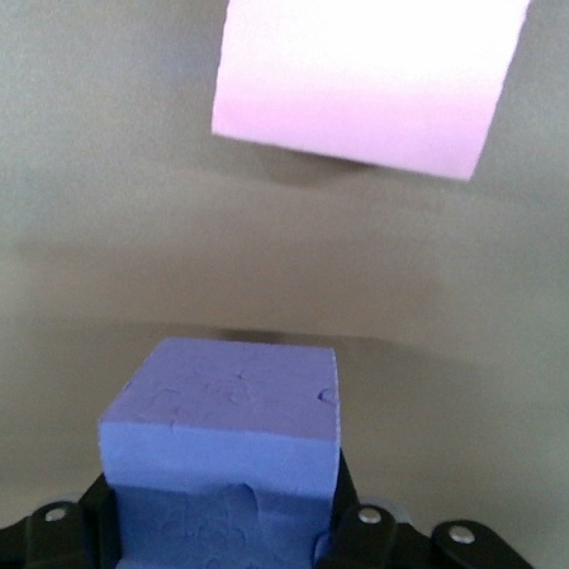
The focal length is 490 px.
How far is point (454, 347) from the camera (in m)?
0.199
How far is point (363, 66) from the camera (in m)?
0.105
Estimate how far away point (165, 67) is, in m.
0.162
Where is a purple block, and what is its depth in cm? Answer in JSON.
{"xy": [222, 464], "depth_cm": 12.0}
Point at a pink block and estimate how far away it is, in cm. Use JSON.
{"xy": [366, 77], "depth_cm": 10.6}
